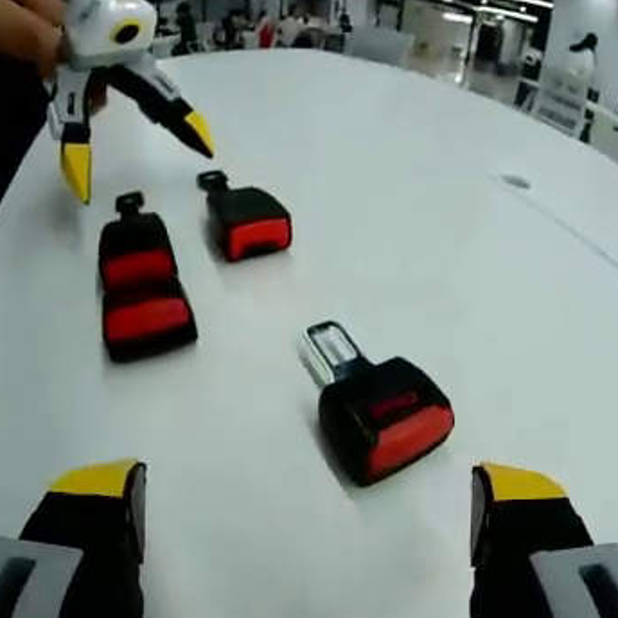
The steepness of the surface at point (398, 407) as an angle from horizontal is 11°.
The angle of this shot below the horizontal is 44°.
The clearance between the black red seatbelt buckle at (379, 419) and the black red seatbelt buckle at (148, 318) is 5.8cm.
